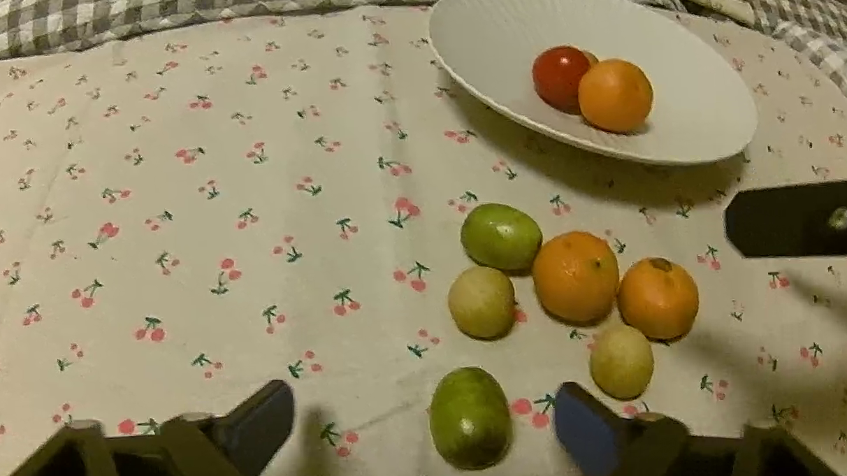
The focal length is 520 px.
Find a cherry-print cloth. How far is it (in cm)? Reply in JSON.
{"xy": [131, 234], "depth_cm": 22.7}
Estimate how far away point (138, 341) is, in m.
0.19
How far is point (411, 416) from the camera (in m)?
0.18
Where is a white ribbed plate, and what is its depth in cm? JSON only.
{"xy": [488, 32], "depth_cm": 31.6}
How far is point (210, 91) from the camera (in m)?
0.30
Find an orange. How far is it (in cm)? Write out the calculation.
Pixel: (574, 265)
Edge pixels: (564, 319), (585, 232)
Apparent size = sqrt((585 - 564)^2 + (319 - 232)^2) = 89 px
True size: about 3.6 cm
Depth = focal length * true size / apparent size = 520 * 3.6 / 89 = 21.0 cm
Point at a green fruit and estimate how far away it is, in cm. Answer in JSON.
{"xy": [469, 414], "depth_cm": 16.2}
